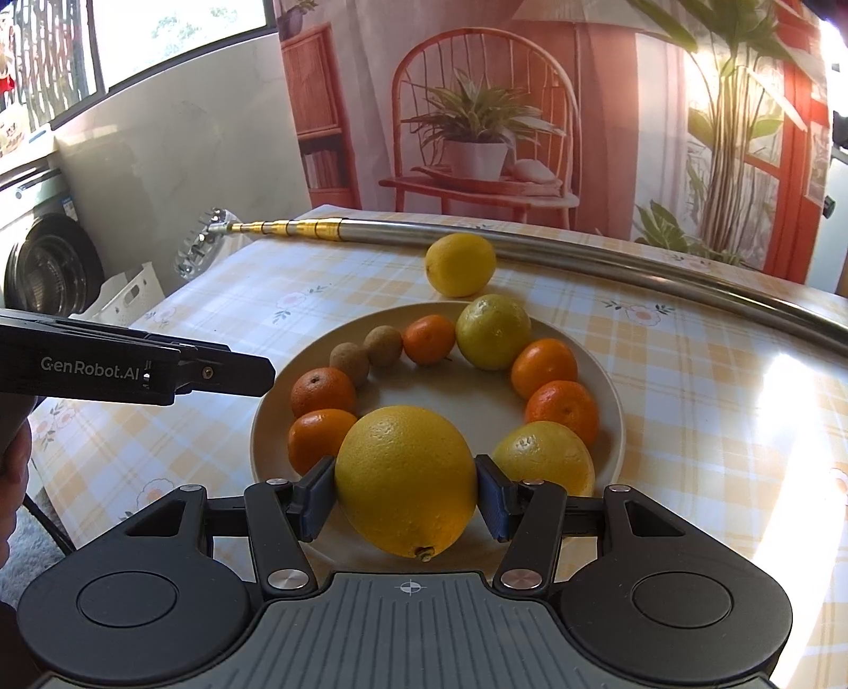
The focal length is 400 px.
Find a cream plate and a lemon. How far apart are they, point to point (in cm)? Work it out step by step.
Cream plate: pixel (481, 403), depth ≈ 23.0 cm
Lemon: pixel (404, 465), depth ≈ 11.3 cm
Gap across the image ≈ 4.5 cm
Depth gap = 23.0 - 11.3 = 11.7 cm
Total distance = √(gap across the image² + depth gap²) = √(4.5² + 11.7²) = 12.5 cm
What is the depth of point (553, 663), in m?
0.038
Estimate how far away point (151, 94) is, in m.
0.851
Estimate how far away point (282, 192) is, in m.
1.191
